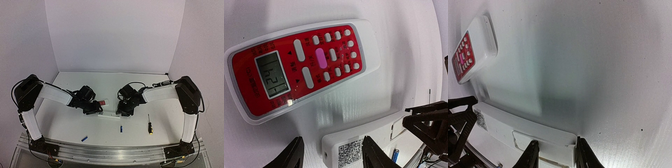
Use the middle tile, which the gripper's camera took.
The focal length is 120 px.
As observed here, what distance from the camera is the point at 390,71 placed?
153 mm

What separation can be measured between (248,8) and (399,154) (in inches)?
13.52

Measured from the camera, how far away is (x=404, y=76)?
0.175m

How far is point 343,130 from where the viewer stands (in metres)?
0.118

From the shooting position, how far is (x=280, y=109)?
71 millimetres

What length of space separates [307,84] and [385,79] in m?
0.110

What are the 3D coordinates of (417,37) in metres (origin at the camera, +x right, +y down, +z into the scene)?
(0.191, -0.100, 0.209)

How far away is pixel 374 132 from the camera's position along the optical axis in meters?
0.111

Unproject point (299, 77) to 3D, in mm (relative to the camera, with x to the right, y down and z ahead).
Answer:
(-22, -3, 75)

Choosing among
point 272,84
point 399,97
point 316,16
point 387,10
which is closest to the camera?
point 272,84

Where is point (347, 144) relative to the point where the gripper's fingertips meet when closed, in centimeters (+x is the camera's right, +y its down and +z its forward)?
(1.3, 0.2, 0.0)

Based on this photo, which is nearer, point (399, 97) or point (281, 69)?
point (281, 69)

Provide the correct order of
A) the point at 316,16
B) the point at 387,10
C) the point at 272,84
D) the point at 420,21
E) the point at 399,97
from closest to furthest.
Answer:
the point at 272,84
the point at 316,16
the point at 387,10
the point at 399,97
the point at 420,21

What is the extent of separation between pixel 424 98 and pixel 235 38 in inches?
14.76

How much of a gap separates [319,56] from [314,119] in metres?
0.055

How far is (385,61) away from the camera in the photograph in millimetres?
146

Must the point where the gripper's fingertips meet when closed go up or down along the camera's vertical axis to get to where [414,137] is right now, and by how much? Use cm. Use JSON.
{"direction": "down", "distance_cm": 9.9}

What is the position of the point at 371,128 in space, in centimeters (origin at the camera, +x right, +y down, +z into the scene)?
(4.0, 4.9, 11.4)

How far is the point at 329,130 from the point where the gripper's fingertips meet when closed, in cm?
1.8

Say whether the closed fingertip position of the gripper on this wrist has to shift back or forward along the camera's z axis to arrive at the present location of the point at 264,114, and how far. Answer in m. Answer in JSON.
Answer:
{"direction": "back", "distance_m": 0.027}

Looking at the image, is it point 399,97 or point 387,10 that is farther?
point 399,97

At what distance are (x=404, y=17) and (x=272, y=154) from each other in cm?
28.0

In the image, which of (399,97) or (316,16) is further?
(399,97)

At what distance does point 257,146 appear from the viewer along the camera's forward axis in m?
0.076

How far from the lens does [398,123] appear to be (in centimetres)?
13.8

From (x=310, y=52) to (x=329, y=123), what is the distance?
0.069 metres

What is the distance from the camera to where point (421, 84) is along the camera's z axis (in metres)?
0.230
